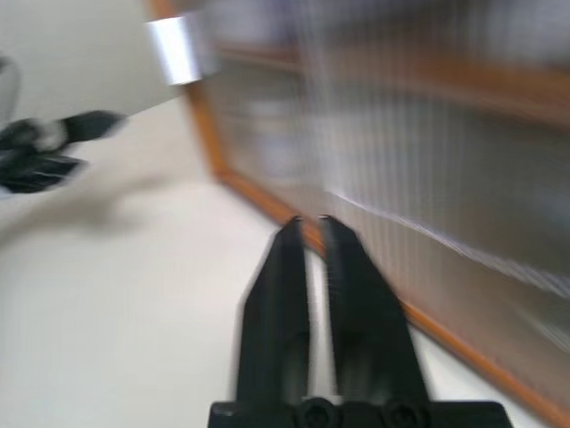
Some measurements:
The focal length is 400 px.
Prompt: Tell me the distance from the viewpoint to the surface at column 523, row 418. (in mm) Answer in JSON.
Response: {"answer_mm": 218}

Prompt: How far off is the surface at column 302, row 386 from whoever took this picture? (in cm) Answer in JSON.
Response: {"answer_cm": 7}

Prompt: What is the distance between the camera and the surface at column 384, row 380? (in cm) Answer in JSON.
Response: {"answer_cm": 7}

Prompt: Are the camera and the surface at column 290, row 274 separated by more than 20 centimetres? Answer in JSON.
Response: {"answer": false}

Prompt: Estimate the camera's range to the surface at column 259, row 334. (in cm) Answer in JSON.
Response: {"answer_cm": 8}

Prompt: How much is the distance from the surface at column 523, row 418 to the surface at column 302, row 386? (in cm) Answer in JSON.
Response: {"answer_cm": 21}

